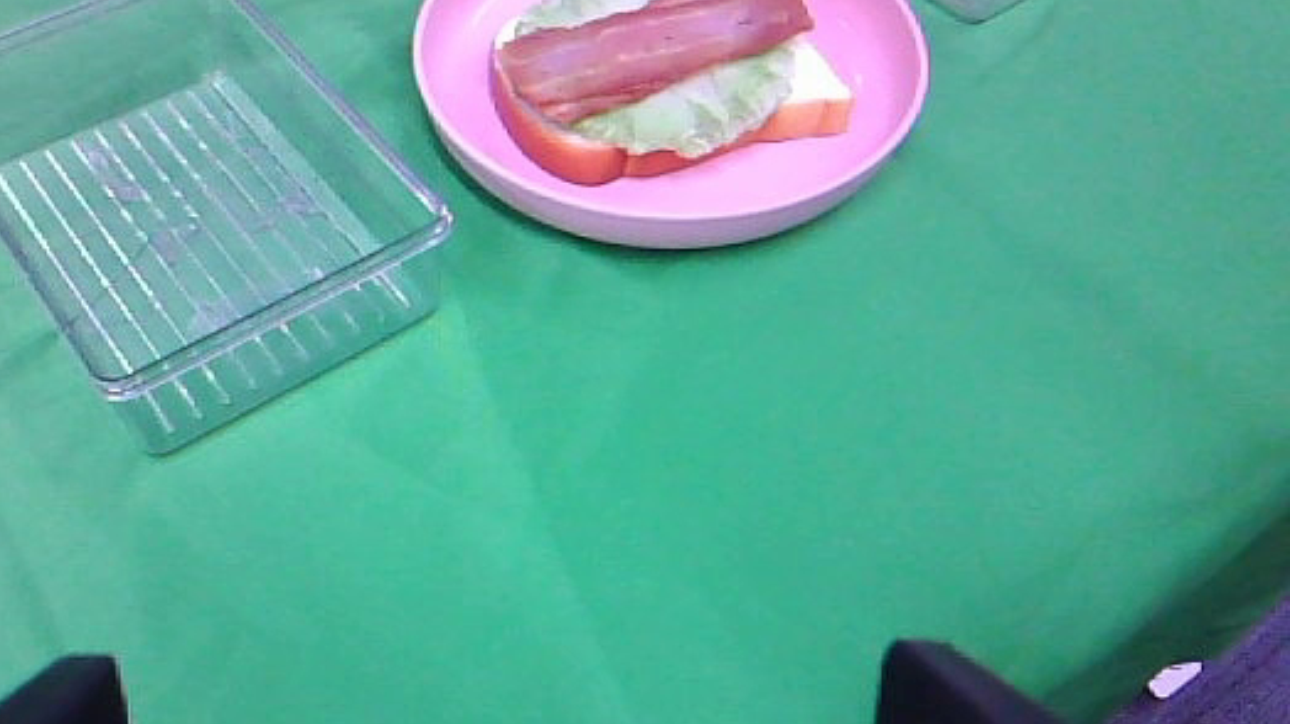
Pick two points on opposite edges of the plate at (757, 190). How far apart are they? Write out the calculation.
Physical size ≈ 20.8 cm
Edges: (414, 68), (926, 68)
Size in pixels = 926 - 414 = 512 px
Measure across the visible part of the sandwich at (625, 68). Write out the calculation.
Physical size ≈ 13.5 cm
Edges: (492, 99), (814, 25)
Size in pixels = sqrt((814 - 492)^2 + (99 - 25)^2) = 330 px
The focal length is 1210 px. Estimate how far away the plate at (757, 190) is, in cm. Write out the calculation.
Depth = focal length * physical size / size in pixels = 1210 * 20.8 / 512 = 49.2 cm
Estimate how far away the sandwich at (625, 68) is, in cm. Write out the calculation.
Depth = focal length * physical size / size in pixels = 1210 * 13.5 / 330 = 49.5 cm
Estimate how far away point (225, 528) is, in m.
0.407
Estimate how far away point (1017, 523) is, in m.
0.405
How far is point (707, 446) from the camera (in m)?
0.424
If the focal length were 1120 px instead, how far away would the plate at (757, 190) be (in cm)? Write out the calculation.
Depth = focal length * physical size / size in pixels = 1120 * 20.8 / 512 = 45.5 cm
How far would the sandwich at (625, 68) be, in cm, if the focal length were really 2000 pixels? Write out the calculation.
Depth = focal length * physical size / size in pixels = 2000 * 13.5 / 330 = 81.8 cm
